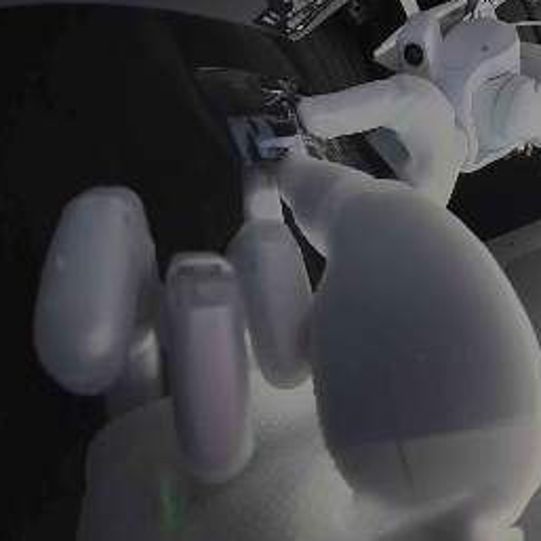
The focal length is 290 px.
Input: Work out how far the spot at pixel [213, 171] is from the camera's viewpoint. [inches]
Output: 32.1in
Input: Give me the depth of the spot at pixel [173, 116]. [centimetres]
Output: 73.0cm
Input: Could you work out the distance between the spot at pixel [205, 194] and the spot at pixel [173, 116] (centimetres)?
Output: 20.0cm
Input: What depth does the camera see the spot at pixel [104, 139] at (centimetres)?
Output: 57.0cm
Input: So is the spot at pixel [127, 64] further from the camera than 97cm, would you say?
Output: No
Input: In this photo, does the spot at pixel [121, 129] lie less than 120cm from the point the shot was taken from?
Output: Yes
